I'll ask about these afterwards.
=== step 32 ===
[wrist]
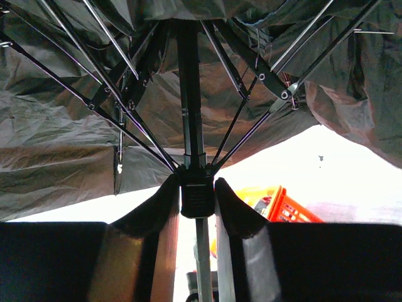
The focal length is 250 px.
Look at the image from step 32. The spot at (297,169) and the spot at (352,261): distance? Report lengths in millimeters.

approximately 960 mm

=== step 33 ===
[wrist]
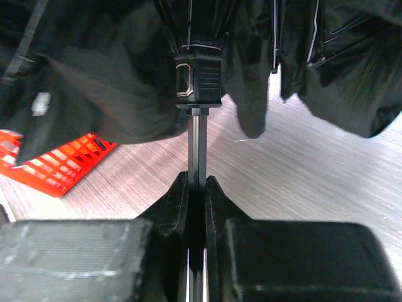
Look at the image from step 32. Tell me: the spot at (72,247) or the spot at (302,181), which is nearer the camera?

the spot at (72,247)

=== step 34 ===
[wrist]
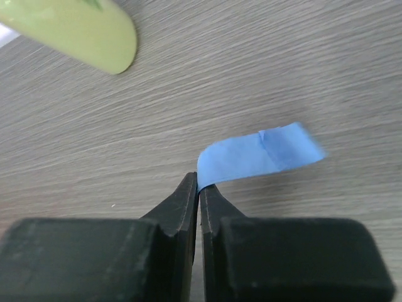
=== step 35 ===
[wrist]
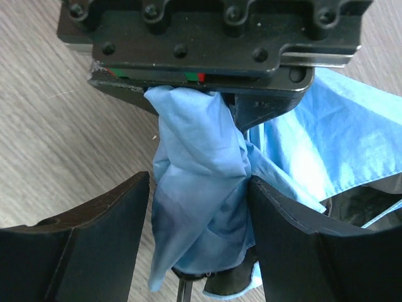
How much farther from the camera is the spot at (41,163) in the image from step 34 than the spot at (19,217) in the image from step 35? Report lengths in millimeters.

187 mm

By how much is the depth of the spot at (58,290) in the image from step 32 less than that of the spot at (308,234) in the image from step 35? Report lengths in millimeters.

38 mm

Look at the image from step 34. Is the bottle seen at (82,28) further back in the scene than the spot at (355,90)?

yes

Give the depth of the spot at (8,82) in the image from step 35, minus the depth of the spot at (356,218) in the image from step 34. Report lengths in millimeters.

-26 mm

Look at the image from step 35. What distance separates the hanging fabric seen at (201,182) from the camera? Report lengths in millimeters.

approximately 123 mm

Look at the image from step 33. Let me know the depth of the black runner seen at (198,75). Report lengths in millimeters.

approximately 102 mm

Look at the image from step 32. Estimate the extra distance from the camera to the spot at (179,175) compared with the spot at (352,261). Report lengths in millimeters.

approximately 101 mm

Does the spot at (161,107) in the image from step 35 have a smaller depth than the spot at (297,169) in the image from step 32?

yes

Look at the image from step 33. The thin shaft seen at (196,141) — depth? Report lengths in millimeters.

approximately 110 mm

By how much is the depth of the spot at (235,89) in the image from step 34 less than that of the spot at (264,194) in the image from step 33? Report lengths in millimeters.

165 mm

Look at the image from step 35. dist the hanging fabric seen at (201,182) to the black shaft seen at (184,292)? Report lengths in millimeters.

approximately 83 mm

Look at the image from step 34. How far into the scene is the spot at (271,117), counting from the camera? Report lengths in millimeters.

approximately 190 mm

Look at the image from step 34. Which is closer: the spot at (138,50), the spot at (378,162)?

the spot at (378,162)

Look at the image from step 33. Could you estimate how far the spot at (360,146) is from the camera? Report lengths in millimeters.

approximately 384 mm

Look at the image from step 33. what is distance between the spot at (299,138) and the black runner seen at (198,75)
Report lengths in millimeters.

approximately 357 mm

